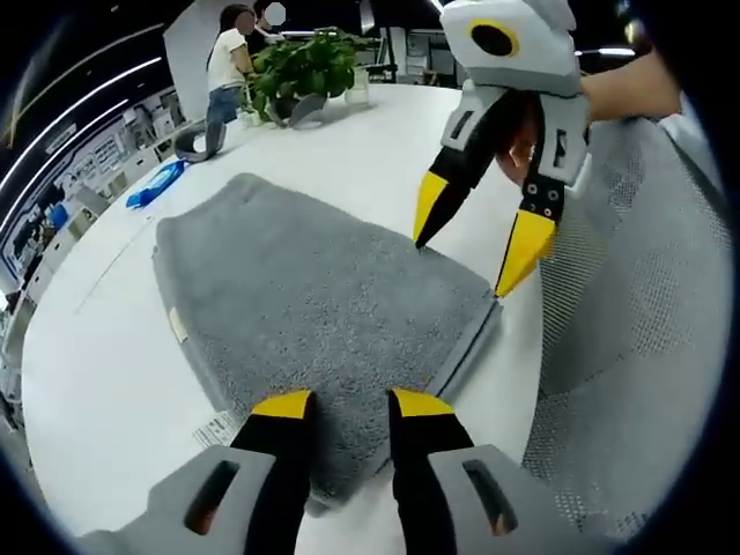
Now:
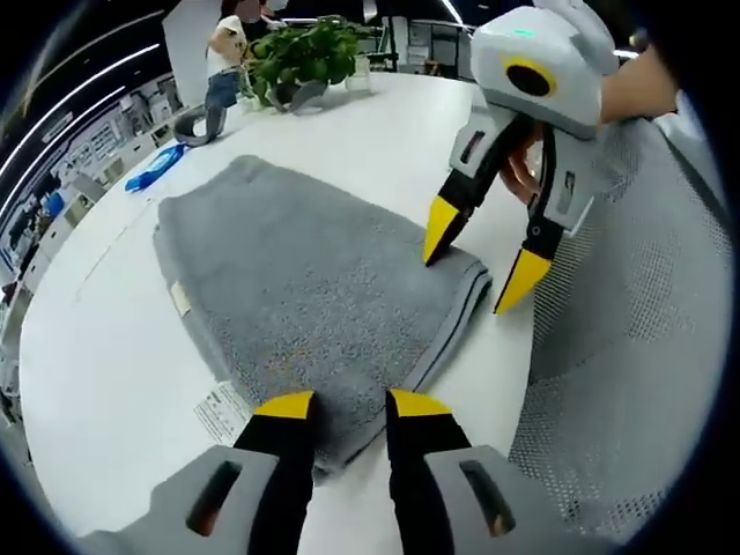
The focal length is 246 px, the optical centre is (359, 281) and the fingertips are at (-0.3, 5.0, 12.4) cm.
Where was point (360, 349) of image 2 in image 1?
[361, 384]
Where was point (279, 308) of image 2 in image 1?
[277, 337]
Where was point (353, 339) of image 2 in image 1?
[354, 373]
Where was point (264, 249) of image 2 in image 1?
[263, 268]
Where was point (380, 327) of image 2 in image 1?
[383, 361]
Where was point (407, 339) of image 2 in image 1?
[411, 372]
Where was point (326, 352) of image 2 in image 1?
[325, 387]
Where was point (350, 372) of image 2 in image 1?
[351, 406]
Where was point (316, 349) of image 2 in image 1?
[315, 384]
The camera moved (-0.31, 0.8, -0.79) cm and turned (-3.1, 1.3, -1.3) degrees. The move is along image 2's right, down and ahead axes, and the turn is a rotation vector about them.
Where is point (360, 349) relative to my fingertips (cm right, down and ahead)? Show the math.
Same point in image 1: (361, 384)
Lens distortion: too large to triangulate
Estimated depth ~ 14.2 cm
Right of the camera ~ 0.0 cm
Down from the camera ~ 4.1 cm
From the fingertips = (right, down, depth) - fingertips = (0.0, 4.1, 14.2) - (-0.3, 5.0, 12.4) = (0.3, -0.9, 1.8) cm
Is that point where the fingertips would close? no
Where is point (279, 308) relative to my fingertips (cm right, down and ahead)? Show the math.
Same point in image 1: (277, 337)
Lens distortion: too large to triangulate
Estimated depth ~ 16.2 cm
Right of the camera ~ -5.5 cm
Down from the camera ~ 1.9 cm
From the fingertips = (right, down, depth) - fingertips = (-5.5, 1.9, 16.2) - (-0.3, 5.0, 12.4) = (-5.2, -3.1, 3.8) cm
Is that point where the fingertips would close? no
